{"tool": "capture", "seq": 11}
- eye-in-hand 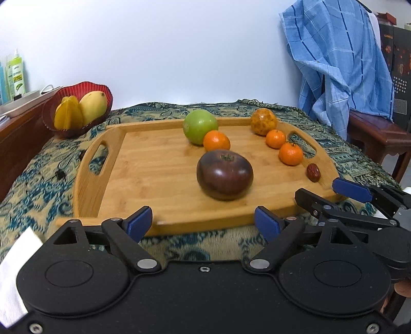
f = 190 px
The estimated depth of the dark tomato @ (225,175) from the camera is 20.1 centimeters.
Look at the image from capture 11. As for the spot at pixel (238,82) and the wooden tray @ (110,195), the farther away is the spot at pixel (238,82).
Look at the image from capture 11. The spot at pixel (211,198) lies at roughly 22.6 centimeters from the camera.
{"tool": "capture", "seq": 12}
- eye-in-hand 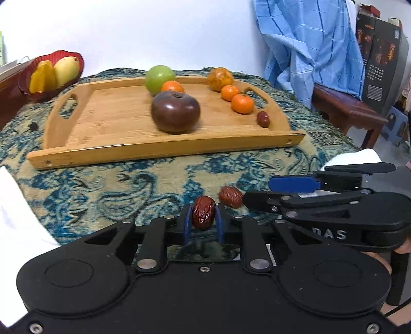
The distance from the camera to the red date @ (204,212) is 12.7 centimeters.
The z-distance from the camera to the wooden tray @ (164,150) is 21.4 centimeters.
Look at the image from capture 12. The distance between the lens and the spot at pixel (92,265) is 5.1 centimeters.
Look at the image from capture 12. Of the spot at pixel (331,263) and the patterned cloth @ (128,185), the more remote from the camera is the patterned cloth @ (128,185).
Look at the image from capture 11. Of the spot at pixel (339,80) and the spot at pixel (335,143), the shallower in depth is the spot at pixel (335,143).
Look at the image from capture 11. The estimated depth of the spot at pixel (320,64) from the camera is 53.5 centimeters.
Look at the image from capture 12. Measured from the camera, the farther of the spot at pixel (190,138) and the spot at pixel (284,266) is the spot at pixel (190,138).
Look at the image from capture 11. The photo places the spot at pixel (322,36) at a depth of 52.8 centimeters.
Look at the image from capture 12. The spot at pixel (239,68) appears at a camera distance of 78.9 centimeters.
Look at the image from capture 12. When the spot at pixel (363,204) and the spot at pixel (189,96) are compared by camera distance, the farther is the spot at pixel (189,96).
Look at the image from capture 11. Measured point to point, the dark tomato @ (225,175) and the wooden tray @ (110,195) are 14.6 centimeters apart.
